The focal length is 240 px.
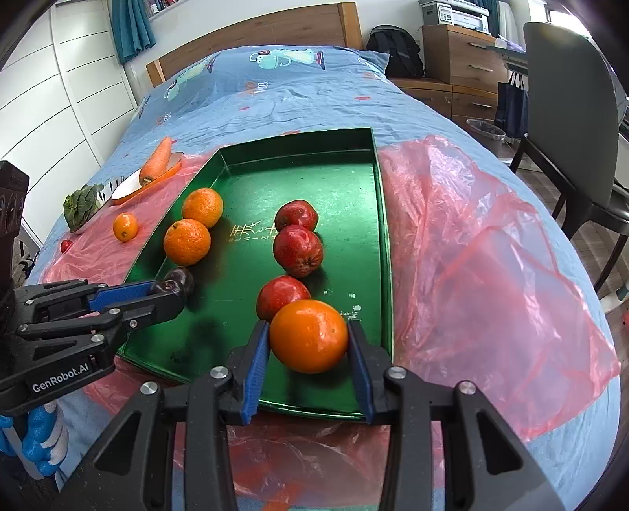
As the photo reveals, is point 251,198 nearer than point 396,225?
No

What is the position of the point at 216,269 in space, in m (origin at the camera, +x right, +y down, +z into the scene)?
(-0.077, 0.004, 0.197)

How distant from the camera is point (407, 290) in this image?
0.474ft

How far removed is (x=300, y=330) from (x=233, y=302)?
0.293ft

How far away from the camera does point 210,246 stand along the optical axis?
0.217 metres

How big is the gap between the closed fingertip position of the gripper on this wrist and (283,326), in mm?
29

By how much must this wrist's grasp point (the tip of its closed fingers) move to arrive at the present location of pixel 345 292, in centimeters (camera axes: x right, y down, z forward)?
(2.5, -1.7, 3.1)

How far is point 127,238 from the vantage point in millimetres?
260

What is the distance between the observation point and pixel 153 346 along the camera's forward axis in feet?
0.520

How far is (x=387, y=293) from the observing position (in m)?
0.126

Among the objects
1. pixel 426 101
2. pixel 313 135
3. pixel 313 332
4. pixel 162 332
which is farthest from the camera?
pixel 426 101

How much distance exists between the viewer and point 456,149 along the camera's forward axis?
0.175 m

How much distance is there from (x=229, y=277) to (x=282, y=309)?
92mm

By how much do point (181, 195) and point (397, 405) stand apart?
0.278 m

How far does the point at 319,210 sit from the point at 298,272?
80mm

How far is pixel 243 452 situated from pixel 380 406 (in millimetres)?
74

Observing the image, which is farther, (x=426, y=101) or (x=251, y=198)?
(x=426, y=101)

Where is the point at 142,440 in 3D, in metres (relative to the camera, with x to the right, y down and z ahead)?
(-0.044, 0.047, 0.040)

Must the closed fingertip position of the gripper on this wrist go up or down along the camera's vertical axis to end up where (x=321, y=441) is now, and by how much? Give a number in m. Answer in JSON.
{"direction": "down", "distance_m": 0.046}

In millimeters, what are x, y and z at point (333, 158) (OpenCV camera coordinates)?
(33, -131, 279)

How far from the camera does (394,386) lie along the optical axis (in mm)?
69

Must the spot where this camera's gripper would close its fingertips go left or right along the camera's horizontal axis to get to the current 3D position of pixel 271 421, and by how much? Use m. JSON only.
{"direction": "left", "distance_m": 0.019}

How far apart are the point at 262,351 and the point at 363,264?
4.07 inches

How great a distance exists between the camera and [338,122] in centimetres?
36.8

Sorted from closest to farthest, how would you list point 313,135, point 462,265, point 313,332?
1. point 313,332
2. point 462,265
3. point 313,135

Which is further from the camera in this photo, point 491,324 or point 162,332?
point 162,332

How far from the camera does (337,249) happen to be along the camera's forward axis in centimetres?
18.5
